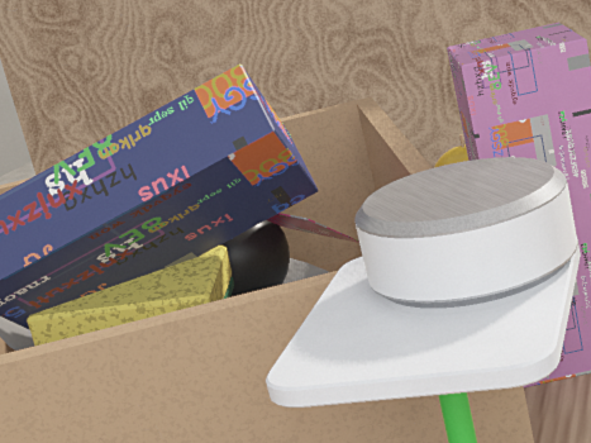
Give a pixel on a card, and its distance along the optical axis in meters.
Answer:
(308, 225), 0.720 meters

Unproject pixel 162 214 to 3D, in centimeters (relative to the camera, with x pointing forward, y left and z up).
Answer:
(61.5, 6.5, 0.3)

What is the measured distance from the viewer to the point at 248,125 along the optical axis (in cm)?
59.2

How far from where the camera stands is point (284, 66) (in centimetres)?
135.5

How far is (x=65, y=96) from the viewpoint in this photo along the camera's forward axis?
144.1 cm

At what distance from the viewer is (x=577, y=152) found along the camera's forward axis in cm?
63.6

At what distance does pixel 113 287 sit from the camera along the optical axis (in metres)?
0.662

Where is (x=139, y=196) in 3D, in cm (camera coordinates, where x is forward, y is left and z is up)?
(59.5, 7.4, 1.2)

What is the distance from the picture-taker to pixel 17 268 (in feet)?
1.969

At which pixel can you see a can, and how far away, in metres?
(467,232), 0.445 metres

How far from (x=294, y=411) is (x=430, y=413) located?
0.064 m

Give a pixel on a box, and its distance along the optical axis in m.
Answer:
(130,203), 0.595 m

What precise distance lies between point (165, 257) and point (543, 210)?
10.38 inches

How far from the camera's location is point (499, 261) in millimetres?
449

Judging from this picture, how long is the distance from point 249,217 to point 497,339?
262mm

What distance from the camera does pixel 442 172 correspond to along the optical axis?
51.1 cm
